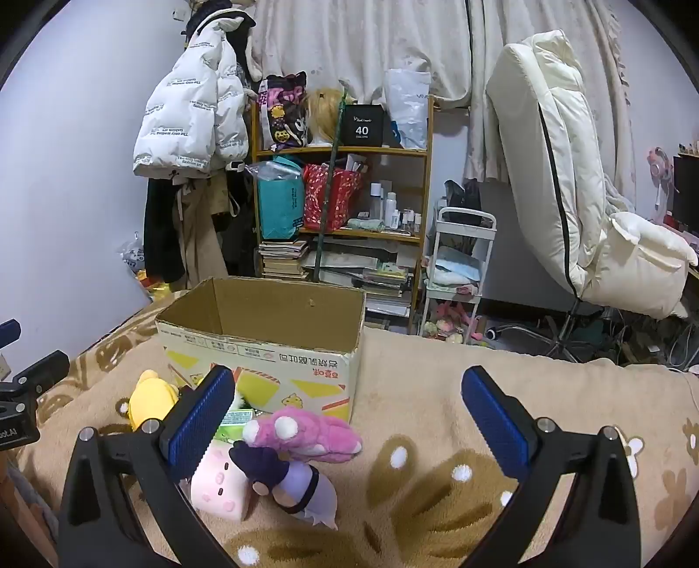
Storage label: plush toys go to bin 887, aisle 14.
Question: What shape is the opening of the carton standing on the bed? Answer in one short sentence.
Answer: The opening is rectangular.

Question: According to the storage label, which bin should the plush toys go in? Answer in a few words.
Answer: Bin 887

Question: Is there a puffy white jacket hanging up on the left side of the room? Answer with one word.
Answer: Yes

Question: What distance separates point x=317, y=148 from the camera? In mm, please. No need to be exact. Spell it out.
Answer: nine hundred eleven millimetres

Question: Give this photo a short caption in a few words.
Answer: Plush toys beside a carton on a bed

